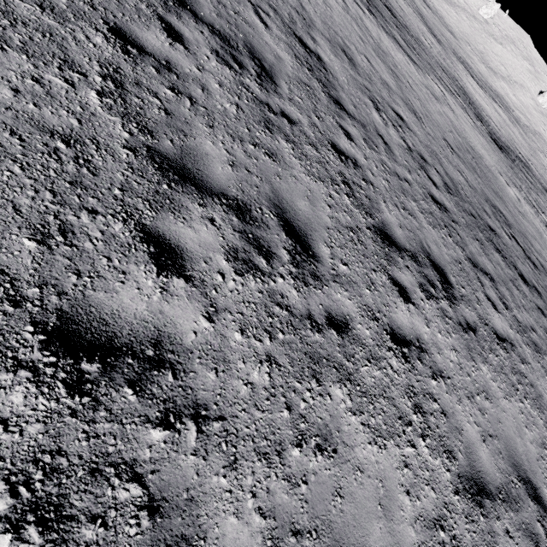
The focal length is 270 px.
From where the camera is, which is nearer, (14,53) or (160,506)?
(160,506)

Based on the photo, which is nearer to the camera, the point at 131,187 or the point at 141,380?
the point at 141,380

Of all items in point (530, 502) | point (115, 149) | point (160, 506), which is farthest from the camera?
point (530, 502)

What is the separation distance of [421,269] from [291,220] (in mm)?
3391

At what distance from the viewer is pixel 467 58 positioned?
152 ft

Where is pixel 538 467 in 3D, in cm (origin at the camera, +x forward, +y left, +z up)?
(498, -482, -353)

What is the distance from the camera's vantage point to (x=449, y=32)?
4844cm

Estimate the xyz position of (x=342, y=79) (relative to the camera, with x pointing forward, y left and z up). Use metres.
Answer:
(8.20, -2.06, 5.81)

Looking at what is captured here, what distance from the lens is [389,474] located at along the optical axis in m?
3.11

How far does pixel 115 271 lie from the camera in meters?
2.39

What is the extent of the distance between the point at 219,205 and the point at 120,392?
2.26 m

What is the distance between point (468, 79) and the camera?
114 ft

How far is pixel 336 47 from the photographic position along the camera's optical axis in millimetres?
9320

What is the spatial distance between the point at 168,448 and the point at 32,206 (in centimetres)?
222

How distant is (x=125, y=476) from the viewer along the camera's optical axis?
6.13 ft

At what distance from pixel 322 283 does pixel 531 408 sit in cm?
588

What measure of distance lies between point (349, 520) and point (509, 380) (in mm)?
5369

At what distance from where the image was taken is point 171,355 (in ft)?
7.73

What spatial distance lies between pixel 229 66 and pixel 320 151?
2.24m

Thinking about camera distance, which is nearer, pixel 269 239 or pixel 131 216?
pixel 131 216

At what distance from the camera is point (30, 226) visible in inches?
85.5

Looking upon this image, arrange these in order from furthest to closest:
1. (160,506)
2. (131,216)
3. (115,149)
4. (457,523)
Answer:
(457,523) → (115,149) → (131,216) → (160,506)

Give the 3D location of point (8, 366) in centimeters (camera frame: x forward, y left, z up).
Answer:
(178, 172, -60)
